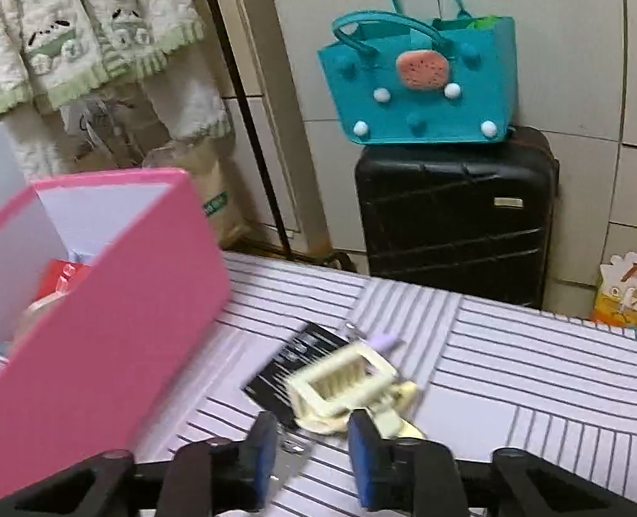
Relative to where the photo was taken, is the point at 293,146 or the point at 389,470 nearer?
the point at 389,470

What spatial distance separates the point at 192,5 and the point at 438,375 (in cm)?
110.4

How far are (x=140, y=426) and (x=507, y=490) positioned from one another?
26.3 cm

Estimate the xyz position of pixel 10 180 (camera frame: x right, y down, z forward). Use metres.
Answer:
(-1.083, -0.311, 1.388)

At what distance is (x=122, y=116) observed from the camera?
1.429 metres

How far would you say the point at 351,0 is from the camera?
33.75 inches

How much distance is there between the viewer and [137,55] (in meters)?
1.008

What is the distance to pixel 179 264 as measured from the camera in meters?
0.303

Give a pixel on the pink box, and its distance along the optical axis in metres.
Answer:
[77,359], 0.229 metres

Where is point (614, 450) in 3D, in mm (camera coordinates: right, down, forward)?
(164, 100, 204)

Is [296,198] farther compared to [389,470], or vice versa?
[296,198]

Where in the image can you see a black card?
(282,369)

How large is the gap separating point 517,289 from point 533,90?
39.6cm

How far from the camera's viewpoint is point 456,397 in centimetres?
25.7

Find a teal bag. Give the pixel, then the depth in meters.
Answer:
[416, 70], 0.697 meters

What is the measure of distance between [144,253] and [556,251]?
0.986 m

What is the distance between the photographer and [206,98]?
4.092ft

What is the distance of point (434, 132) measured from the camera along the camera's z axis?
0.788 m

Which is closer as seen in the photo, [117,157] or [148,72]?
[148,72]

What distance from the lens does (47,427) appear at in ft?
0.685

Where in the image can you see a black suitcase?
(454, 215)
